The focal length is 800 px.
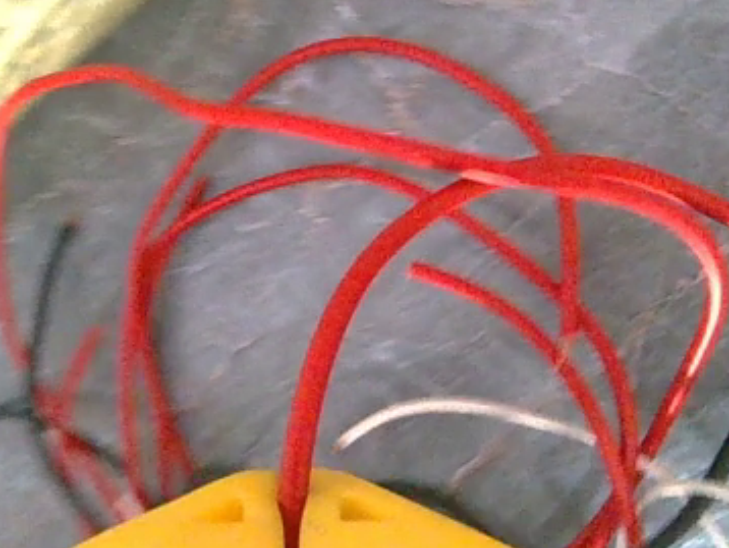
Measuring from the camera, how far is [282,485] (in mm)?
84

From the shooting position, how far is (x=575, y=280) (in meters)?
0.164

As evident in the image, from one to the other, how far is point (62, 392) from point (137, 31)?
0.343ft

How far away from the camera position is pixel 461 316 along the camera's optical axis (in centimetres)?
17.6

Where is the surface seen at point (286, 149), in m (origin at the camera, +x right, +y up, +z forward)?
(-0.018, 0.029, 0.183)

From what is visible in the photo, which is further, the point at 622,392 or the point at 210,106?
the point at 210,106

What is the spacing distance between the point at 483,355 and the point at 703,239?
0.051 metres

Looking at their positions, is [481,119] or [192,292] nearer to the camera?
[481,119]

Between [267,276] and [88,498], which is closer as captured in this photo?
[267,276]

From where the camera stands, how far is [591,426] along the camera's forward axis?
0.541ft

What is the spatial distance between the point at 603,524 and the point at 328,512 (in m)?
0.102

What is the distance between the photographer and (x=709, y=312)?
0.155 m

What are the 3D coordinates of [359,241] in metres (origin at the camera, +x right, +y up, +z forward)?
(-0.001, 0.008, 0.181)

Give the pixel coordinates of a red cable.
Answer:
(330, 320)

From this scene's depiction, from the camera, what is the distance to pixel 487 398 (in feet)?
0.584

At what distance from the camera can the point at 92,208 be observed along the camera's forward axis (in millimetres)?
208

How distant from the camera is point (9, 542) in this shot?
0.812ft
